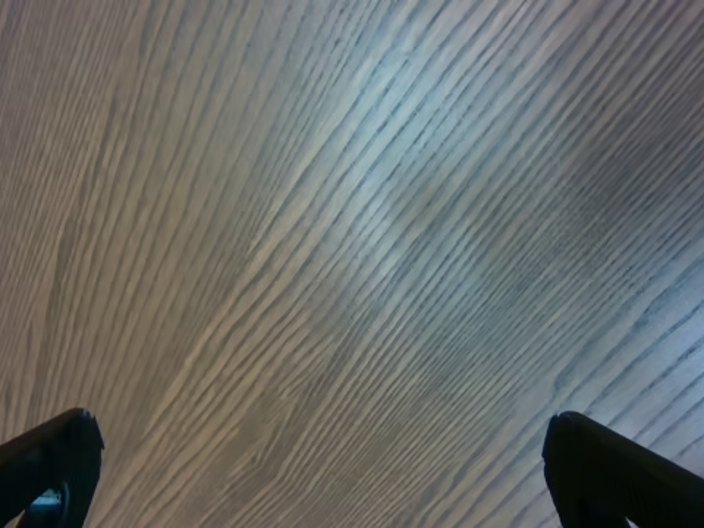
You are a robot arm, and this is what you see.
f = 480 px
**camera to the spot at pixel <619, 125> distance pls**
203 mm.

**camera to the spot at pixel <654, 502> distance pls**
68 mm.

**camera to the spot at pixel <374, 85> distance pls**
226 mm.

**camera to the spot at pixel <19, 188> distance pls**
309 mm.

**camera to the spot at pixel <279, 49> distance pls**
234 mm.

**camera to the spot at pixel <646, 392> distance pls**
228 mm.

